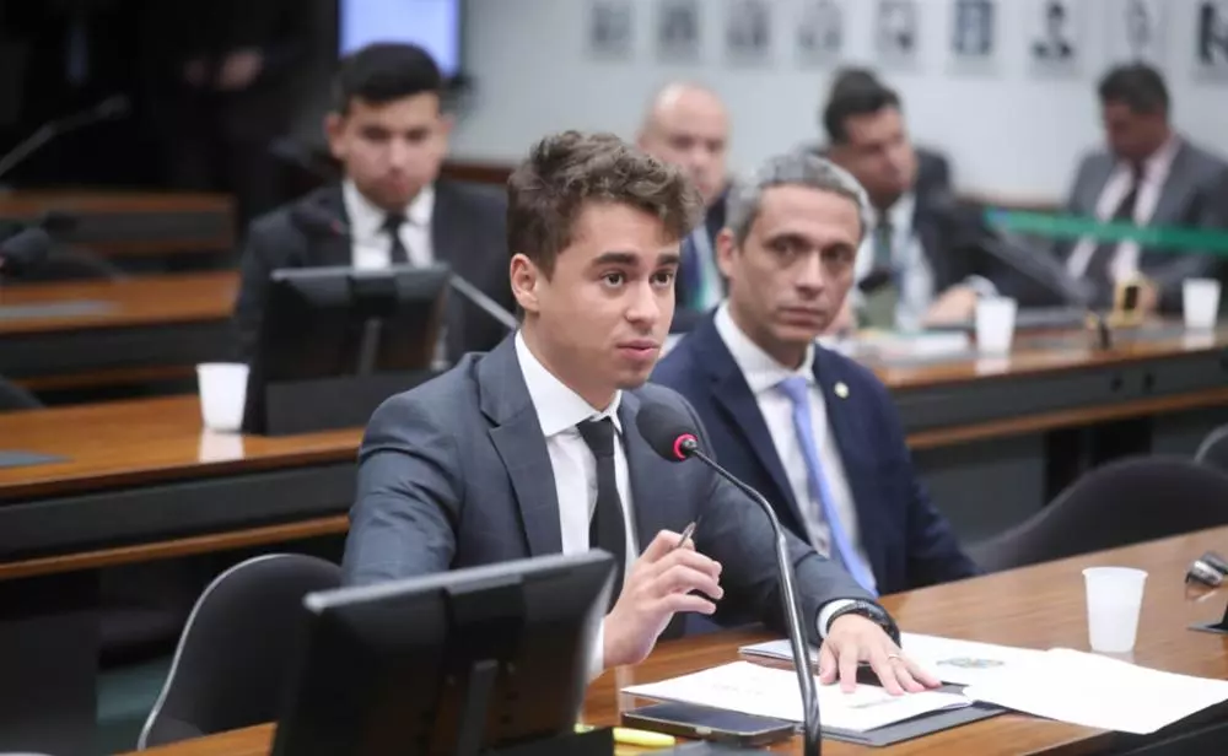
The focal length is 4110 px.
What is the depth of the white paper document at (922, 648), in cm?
483.2
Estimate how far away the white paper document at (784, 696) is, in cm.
442.4
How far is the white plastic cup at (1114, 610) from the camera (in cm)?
495.7
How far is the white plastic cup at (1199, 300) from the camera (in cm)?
1110.2
